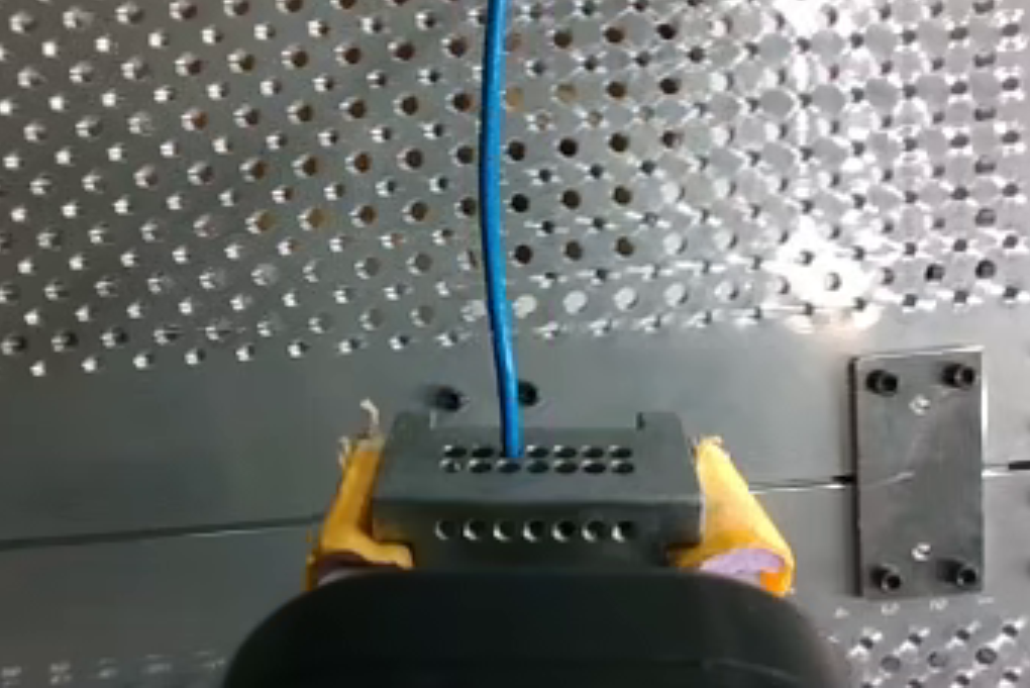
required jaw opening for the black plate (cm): 5.1
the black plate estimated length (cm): 9.8
